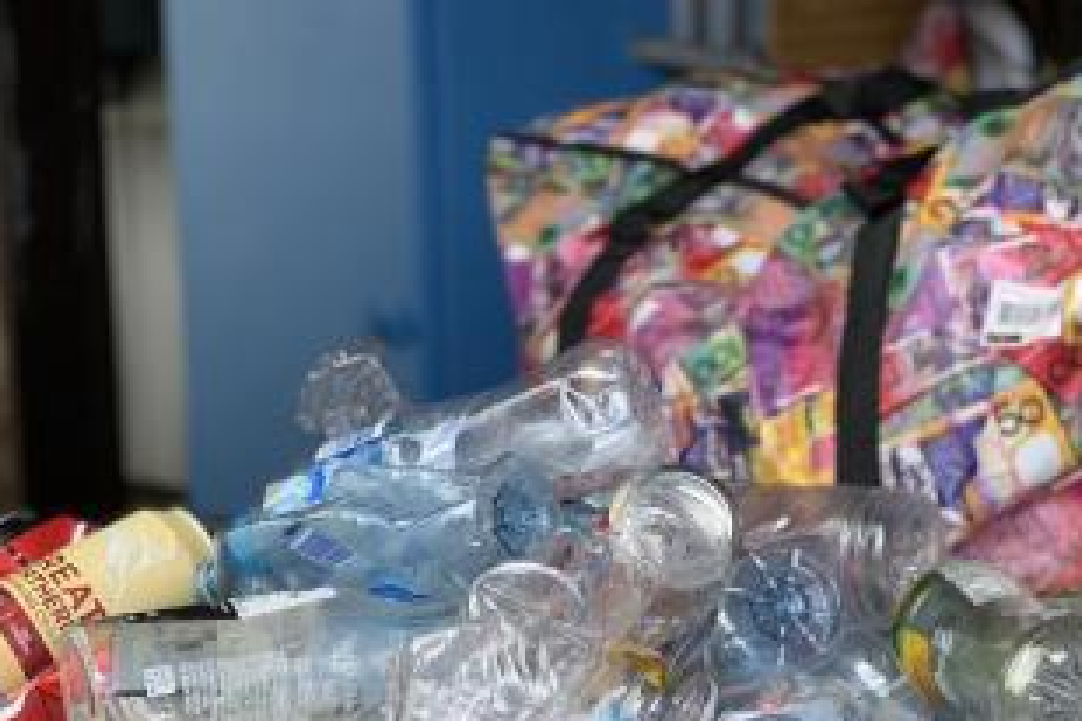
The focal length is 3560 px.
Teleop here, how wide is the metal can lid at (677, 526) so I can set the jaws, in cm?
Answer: 5.0 centimeters
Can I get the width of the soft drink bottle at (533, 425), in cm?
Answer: 5.9 centimeters
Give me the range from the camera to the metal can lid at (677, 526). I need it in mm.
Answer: 1659 millimeters
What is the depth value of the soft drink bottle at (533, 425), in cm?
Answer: 179.9 centimeters
